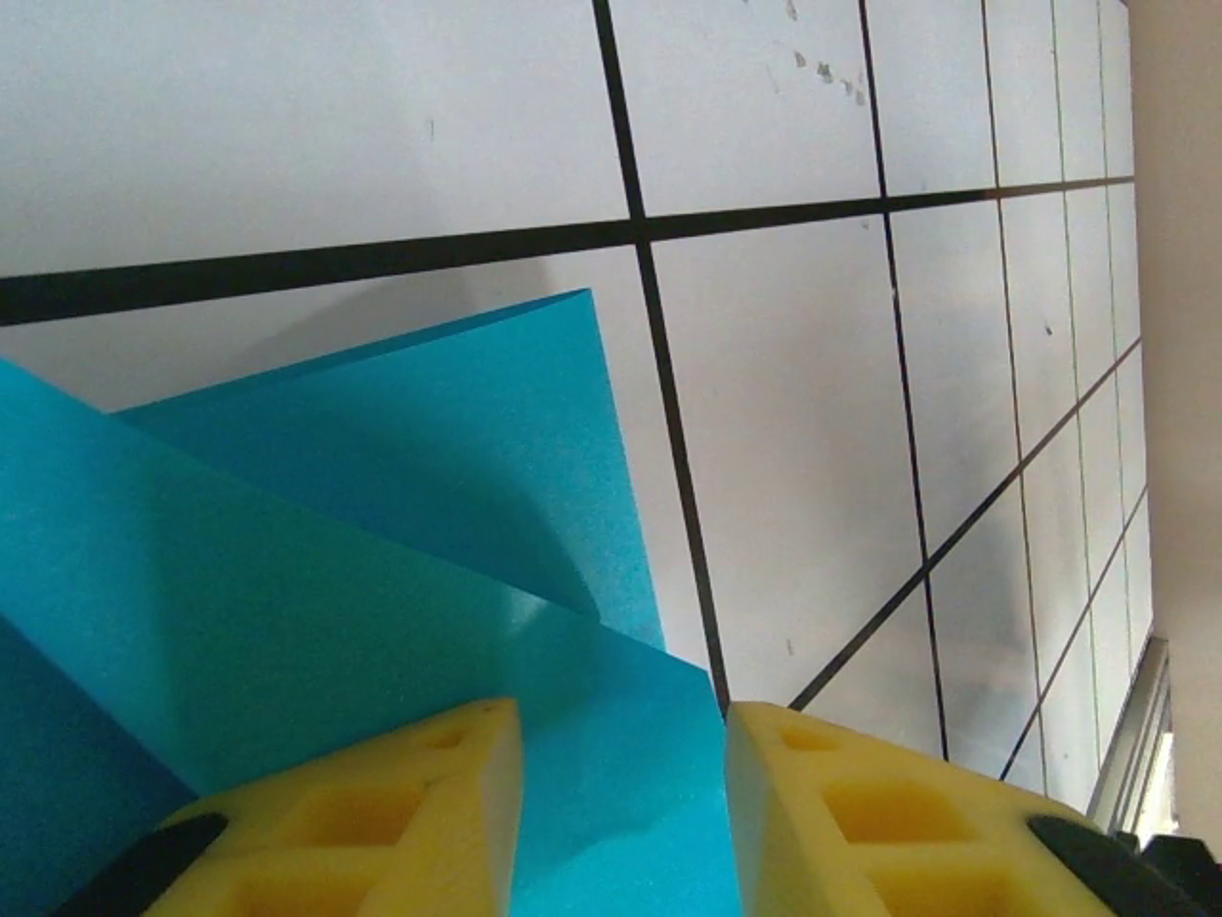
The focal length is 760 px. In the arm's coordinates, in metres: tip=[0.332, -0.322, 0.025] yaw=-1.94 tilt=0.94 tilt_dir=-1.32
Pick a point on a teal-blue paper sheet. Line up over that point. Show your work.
Teal-blue paper sheet: pixel (256, 631)
Spot straight below the gripper: (590, 729)
Offset right in the image ≈ -0.041 m
Offset up in the image ≈ 0.018 m
Image right, in the arm's axes = (cos(yaw), sin(yaw)) = (cos(-1.94), sin(-1.94)) = (-0.361, -0.933)
Image up, in the arm's axes = (-sin(yaw), cos(yaw)) = (0.933, -0.361)
Move = offset right · image right + offset up · image up = -0.041 · (-0.361, -0.933) + 0.018 · (0.933, -0.361) = (0.032, 0.032) m
Target = tip + move = (0.332, -0.322) + (0.032, 0.032) = (0.364, -0.290) m
Distance to move = √(0.032² + 0.032²) = 0.045 m
Lined up before moving (within 0.02 m)? 0.045 ≥ 0.02, so no
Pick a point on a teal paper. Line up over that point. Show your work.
Teal paper: pixel (464, 440)
Spot straight below the gripper: (590, 729)
Offset right in the image ≈ -0.017 m
Offset up in the image ≈ 0.038 m
Image right, in the arm's axes = (cos(yaw), sin(yaw)) = (cos(-1.94), sin(-1.94)) = (-0.361, -0.933)
Image up, in the arm's axes = (-sin(yaw), cos(yaw)) = (0.933, -0.361)
Move = offset right · image right + offset up · image up = -0.017 · (-0.361, -0.933) + 0.038 · (0.933, -0.361) = (0.042, 0.002) m
Target = tip + move = (0.332, -0.322) + (0.042, 0.002) = (0.374, -0.320) m
Distance to move = √(0.042² + 0.002²) = 0.042 m
Lined up before moving (within 0.02 m)? 0.042 ≥ 0.02, so no
